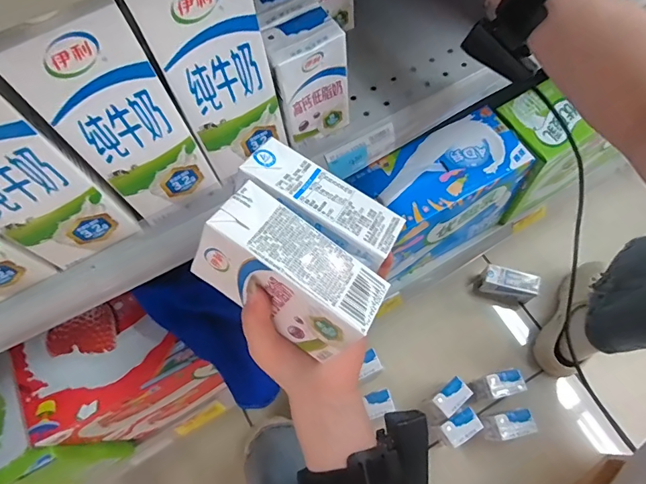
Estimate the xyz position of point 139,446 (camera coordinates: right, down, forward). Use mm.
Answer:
(-276, 312, 655)

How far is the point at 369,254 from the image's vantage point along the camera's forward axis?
0.262 m

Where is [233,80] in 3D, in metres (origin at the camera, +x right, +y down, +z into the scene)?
(-0.066, -0.120, 0.326)

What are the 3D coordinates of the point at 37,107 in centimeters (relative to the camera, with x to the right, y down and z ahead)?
(-17.0, -8.0, 26.9)

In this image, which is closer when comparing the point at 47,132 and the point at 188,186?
the point at 47,132

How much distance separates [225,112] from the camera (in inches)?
13.58

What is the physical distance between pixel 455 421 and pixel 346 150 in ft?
1.689

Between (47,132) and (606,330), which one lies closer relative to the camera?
(47,132)

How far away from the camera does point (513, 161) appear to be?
0.593m

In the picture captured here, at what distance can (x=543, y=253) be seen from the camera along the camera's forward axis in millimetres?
909

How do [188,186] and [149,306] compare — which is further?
[149,306]

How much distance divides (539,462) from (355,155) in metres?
0.638

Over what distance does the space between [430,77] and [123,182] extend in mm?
323

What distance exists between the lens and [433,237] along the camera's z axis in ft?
2.148

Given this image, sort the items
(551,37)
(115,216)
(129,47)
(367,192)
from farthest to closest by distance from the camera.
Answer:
(367,192), (115,216), (551,37), (129,47)

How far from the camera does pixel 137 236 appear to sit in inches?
15.79

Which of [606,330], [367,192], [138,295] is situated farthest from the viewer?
[606,330]

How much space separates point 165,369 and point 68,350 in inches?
4.53

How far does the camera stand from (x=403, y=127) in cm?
44.8

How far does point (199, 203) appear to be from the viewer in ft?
1.356

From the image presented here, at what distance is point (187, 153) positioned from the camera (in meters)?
0.358

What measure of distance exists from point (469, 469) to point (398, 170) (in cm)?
55.7

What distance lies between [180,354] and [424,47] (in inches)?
17.36
